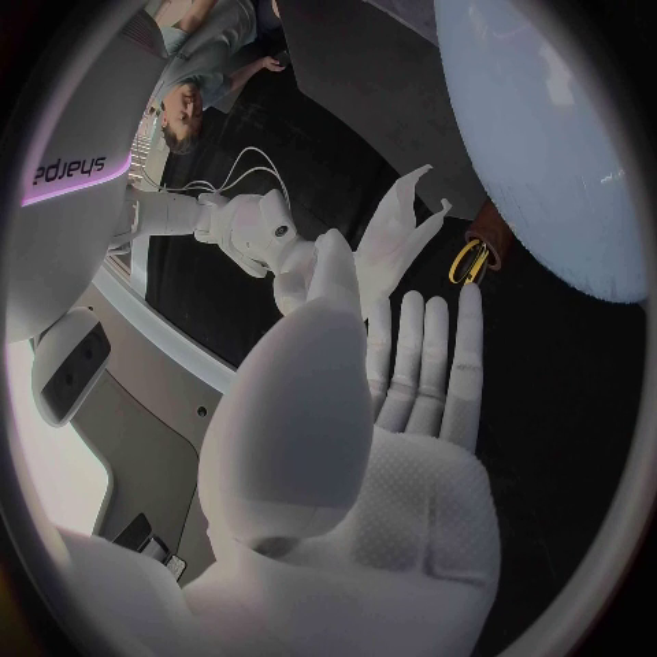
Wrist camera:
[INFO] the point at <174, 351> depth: 1.33 meters
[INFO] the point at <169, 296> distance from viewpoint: 1.24 meters
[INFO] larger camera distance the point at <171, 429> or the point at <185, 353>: the point at <185, 353>
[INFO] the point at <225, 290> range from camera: 1.22 meters
